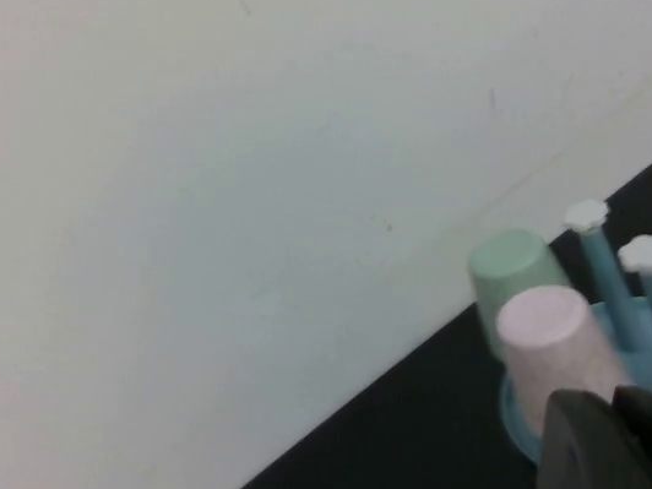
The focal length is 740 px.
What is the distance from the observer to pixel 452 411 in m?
0.710

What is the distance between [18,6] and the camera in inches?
20.53

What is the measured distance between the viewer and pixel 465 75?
70.4cm

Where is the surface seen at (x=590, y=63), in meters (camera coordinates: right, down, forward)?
(0.267, -0.184, 0.767)

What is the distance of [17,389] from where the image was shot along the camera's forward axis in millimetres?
606

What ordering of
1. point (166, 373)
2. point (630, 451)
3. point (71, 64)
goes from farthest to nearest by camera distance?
point (166, 373)
point (71, 64)
point (630, 451)

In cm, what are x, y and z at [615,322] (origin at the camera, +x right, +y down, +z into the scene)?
(25.0, 6.8, 65.0)

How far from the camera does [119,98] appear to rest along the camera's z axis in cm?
57.1

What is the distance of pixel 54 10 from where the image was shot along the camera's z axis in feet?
1.748

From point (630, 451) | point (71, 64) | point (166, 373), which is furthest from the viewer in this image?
point (166, 373)

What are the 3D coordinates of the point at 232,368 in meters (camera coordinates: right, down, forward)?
(-0.088, 0.116, 0.694)

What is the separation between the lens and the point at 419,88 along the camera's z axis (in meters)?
0.687

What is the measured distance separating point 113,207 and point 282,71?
0.584 ft

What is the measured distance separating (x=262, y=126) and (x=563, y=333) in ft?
0.970

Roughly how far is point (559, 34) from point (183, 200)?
0.402m

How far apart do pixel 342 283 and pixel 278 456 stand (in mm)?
192

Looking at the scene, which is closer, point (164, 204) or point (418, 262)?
point (164, 204)

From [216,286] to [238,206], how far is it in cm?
7.4

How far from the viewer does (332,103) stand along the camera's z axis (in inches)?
25.70

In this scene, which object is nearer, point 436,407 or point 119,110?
point 119,110

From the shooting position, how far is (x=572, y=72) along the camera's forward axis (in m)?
0.761

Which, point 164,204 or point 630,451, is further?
point 164,204

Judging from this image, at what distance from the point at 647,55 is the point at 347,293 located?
409 mm
